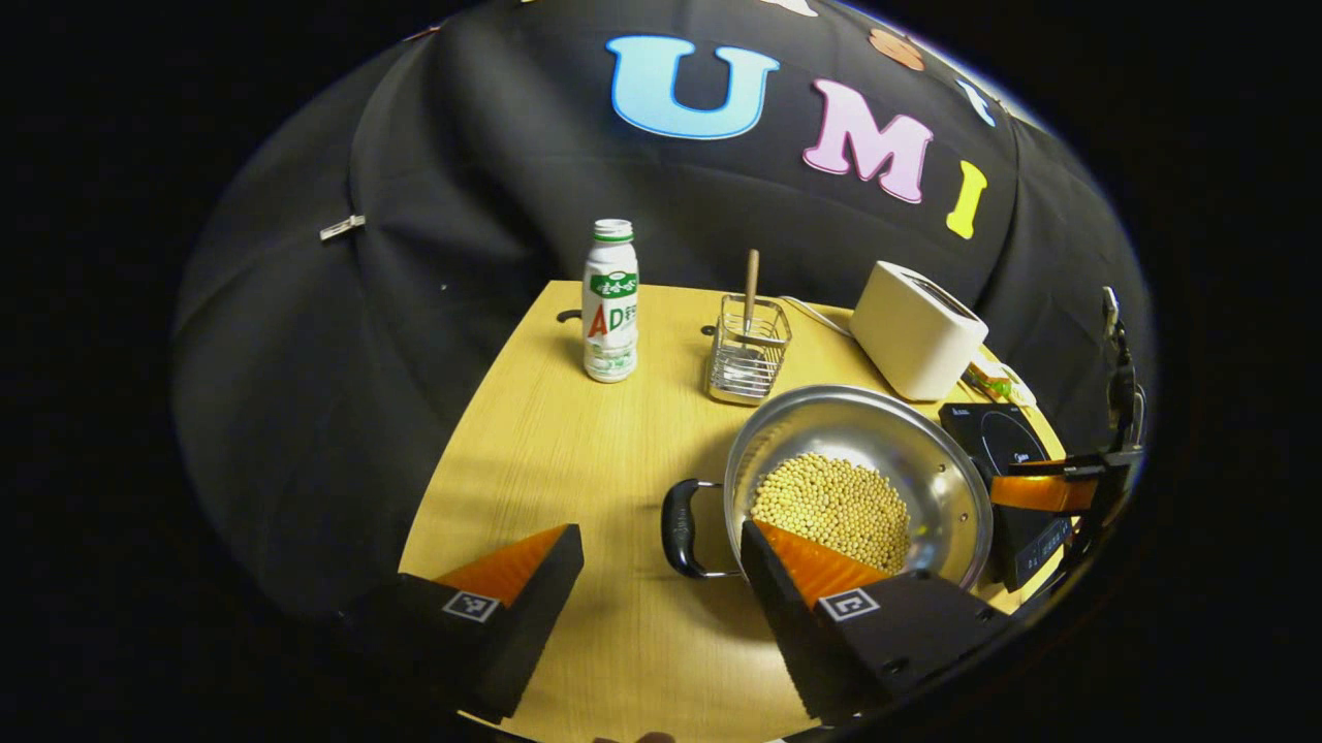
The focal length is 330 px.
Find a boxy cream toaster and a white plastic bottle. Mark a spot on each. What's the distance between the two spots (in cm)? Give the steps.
Boxy cream toaster: at (914, 329), depth ≈ 37.3 cm
White plastic bottle: at (610, 302), depth ≈ 31.6 cm
Gap across the image ≈ 41.8 cm
Depth gap = 37.3 - 31.6 = 5.7 cm
Straight-line distance = √(gap across the image² + depth gap²) = √(41.8² + 5.7²) = 42.2 cm
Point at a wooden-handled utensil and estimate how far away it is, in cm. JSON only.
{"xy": [751, 289], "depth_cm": 38.0}
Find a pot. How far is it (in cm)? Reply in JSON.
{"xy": [930, 465], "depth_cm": 24.5}
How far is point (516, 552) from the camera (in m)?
0.106
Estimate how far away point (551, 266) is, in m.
0.585
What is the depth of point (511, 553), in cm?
10.5
